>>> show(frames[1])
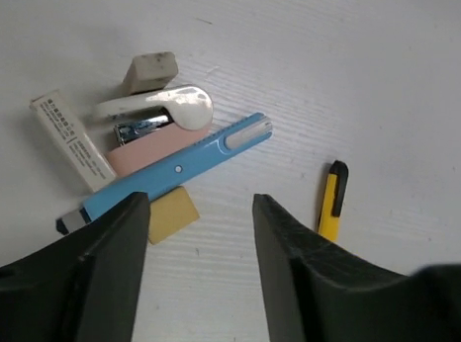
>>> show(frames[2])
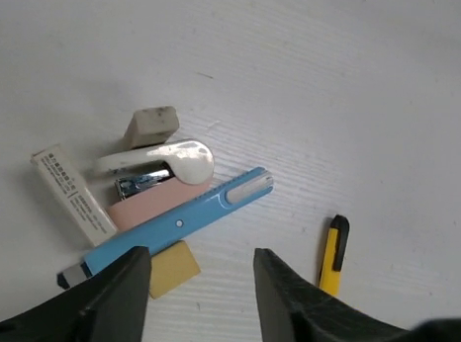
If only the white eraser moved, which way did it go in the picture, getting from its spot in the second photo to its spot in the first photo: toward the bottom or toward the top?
toward the top
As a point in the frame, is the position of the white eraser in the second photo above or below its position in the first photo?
below
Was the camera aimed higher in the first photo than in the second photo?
no
